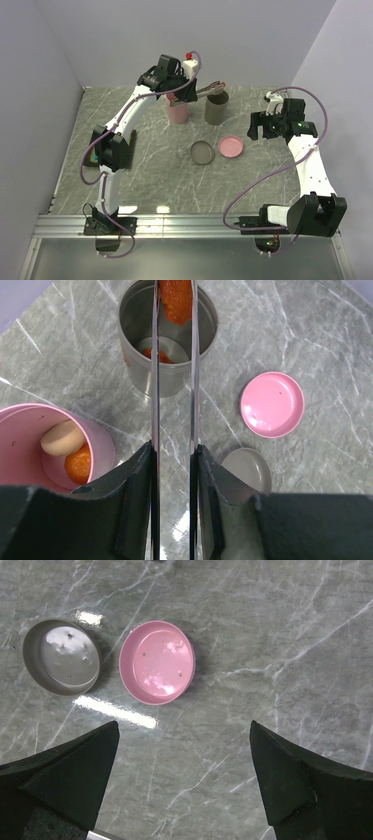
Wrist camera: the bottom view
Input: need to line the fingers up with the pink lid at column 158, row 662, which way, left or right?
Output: The answer is left.
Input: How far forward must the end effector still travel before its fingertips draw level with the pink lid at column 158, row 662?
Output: It's 17.0cm.
